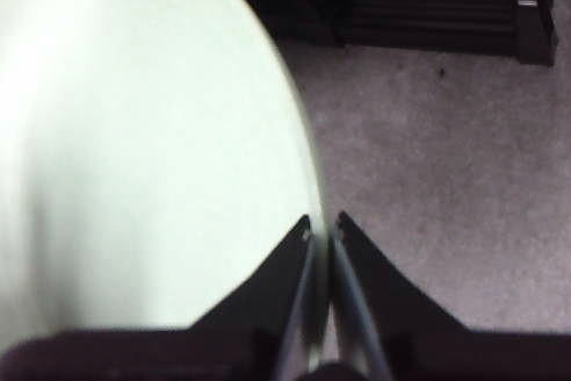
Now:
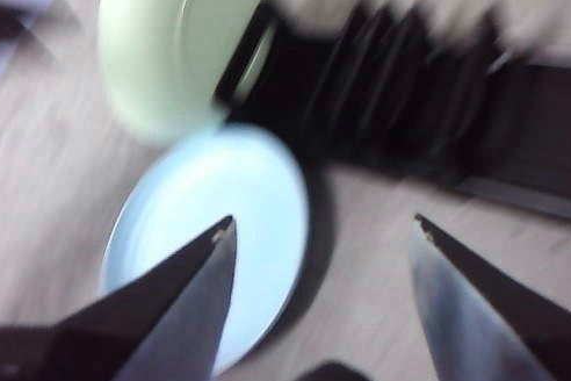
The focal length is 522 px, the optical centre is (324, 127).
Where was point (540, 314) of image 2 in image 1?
on the gripper
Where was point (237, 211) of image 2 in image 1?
[110, 107]
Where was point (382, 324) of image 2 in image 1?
hidden
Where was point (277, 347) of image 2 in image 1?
hidden
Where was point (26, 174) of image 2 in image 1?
out of view
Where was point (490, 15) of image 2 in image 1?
out of view
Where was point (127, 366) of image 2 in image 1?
on the gripper
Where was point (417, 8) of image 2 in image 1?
out of view
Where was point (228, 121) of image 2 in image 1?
hidden
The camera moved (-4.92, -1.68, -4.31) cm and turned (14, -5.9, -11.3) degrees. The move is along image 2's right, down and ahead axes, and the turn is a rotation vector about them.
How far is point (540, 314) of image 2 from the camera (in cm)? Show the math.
Same point in image 1: it moves with the camera, so can't triangulate
Depth by eye ≈ 8.5 cm
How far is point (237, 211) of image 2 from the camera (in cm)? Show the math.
Same point in image 1: (110, 107)
Lens distortion: small
Without the rotation = (110, 107) rotated by (-14, 5.9, 11.3) degrees = (164, 198)
Disparity in x = 164 − 237 = -73 px
Pixels from centre = 164 − 324 = -160 px
Depth = (focal length × move right − pixels from centre × move ahead) / disparity = (522 × (-4.92) − (-160) × (-4.31)) / (-73) = (-2568.24 − 689.6) / (-73) = -3257.84 / (-73) = 44.6 cm
